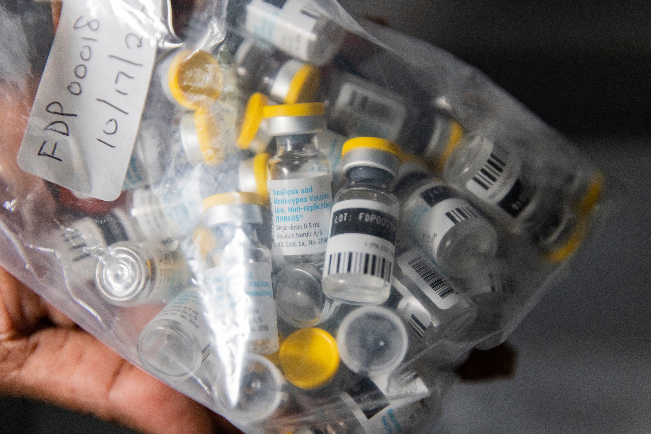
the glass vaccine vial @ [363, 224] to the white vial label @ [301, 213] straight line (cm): 1.6
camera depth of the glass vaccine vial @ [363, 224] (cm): 11.9
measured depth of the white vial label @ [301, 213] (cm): 12.6
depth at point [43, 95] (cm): 12.9
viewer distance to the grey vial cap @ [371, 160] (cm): 12.6
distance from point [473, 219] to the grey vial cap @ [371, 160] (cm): 2.8
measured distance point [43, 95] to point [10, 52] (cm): 1.7
